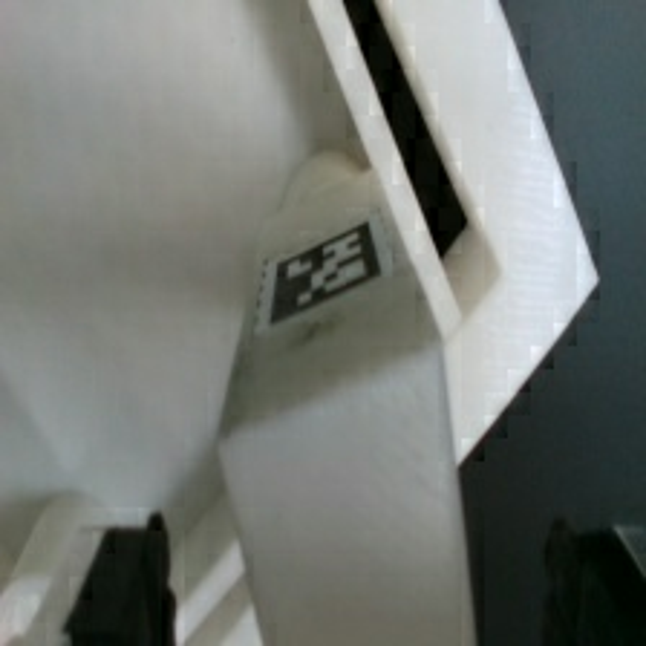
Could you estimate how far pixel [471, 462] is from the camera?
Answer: 17 cm.
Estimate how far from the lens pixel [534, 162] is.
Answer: 12 cm.
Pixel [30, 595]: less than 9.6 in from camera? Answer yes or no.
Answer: Yes.
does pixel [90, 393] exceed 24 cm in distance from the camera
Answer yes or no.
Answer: No.
